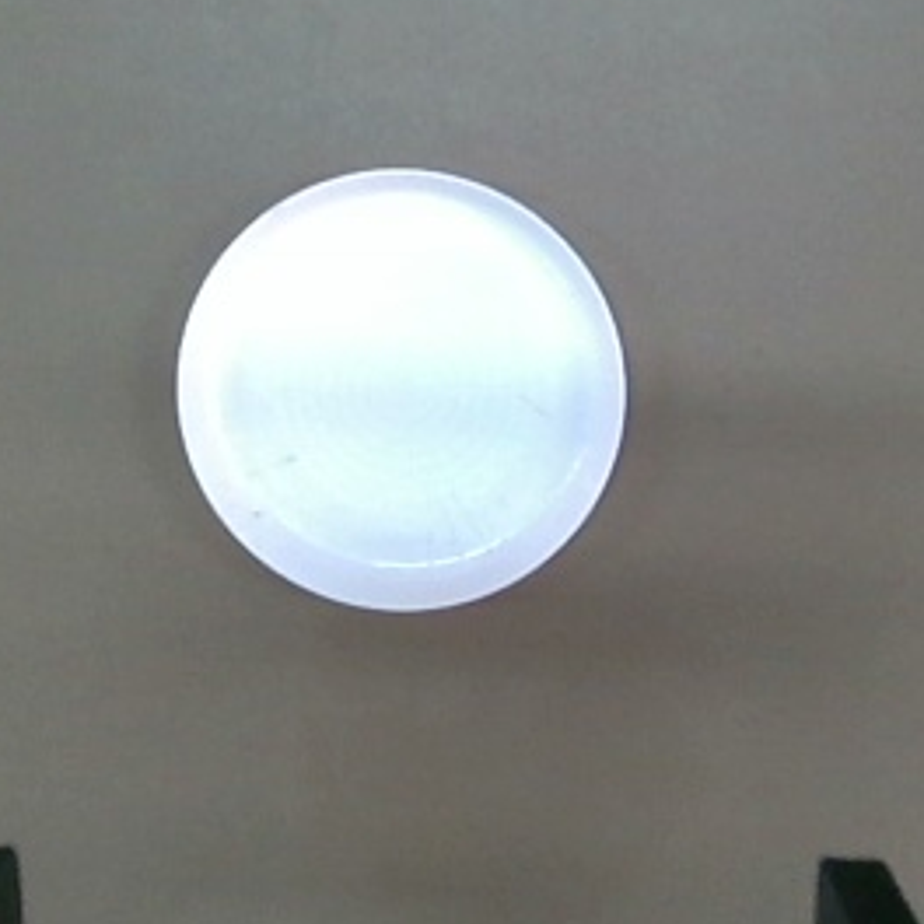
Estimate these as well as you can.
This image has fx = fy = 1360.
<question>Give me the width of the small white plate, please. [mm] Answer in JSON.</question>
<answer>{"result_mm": 183}</answer>
